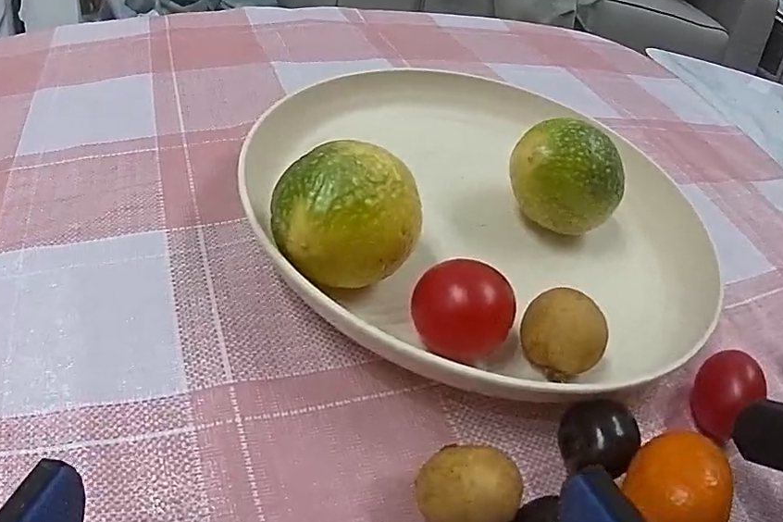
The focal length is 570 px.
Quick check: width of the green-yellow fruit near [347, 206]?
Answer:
4.5 cm
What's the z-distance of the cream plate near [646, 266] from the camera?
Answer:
21.6 cm
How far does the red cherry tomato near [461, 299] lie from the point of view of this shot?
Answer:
15.8 cm
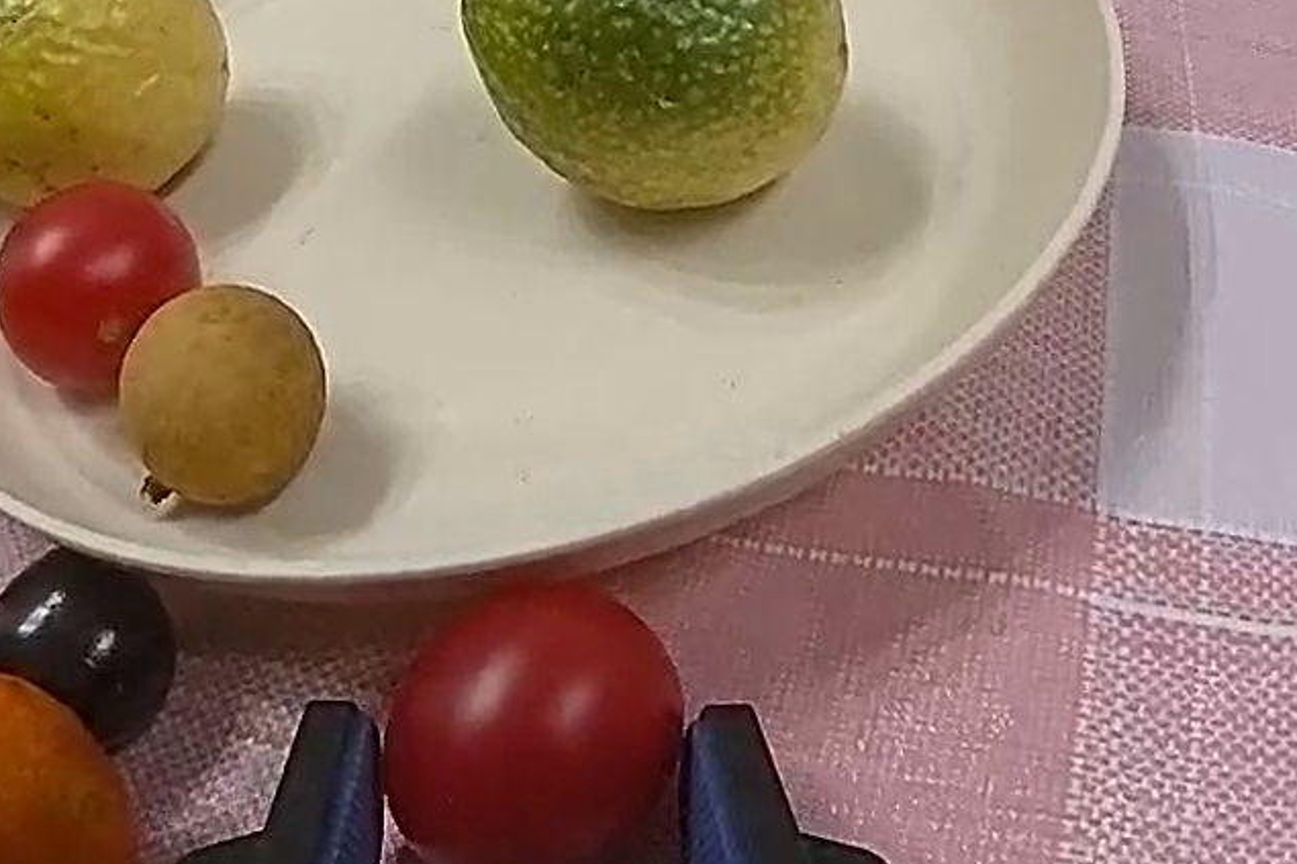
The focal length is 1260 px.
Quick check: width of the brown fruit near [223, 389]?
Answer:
2.6 cm
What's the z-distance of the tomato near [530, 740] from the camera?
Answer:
10.9 cm
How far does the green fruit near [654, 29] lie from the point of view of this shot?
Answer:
14.8 cm
